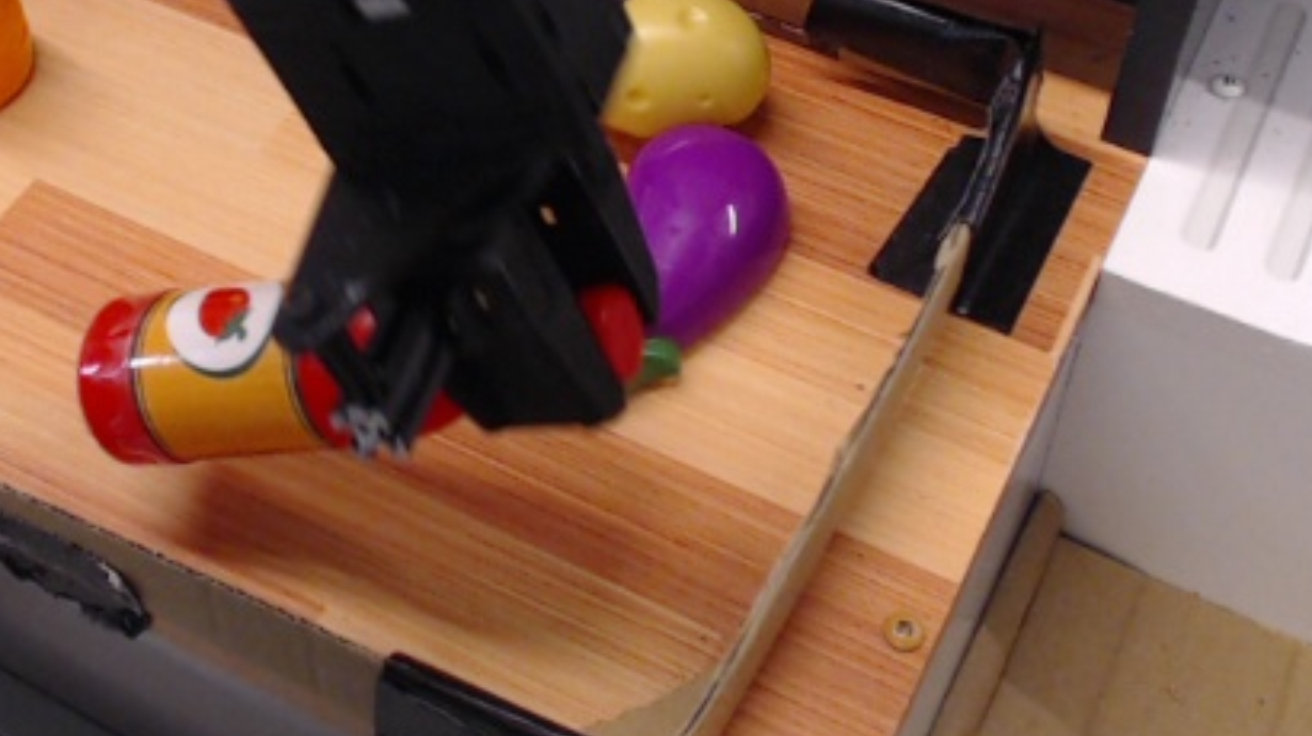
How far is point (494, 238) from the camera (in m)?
0.304
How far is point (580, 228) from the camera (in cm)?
33.9
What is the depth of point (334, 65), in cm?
29.1
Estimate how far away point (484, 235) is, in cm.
30.4
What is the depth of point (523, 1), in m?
0.275
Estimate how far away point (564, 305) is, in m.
0.318
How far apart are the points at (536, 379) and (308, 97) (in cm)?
6.0
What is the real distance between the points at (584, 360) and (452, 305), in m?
0.029
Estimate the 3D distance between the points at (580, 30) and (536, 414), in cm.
8.0
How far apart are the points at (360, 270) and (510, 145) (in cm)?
2.9
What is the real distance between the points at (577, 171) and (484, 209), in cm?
2.0
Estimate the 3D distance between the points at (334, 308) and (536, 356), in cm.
4.3
